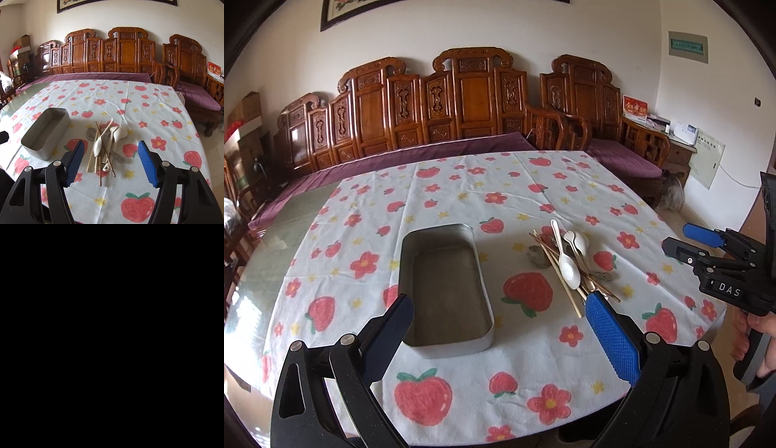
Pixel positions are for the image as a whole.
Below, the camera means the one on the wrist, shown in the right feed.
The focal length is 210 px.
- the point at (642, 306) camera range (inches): 12
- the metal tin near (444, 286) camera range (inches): 13
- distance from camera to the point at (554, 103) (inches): 49
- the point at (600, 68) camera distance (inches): 44
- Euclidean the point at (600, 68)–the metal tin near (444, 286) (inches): 70
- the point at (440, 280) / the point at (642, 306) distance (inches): 14
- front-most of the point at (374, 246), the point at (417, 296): point at (417, 296)
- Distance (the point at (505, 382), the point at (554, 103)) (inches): 61
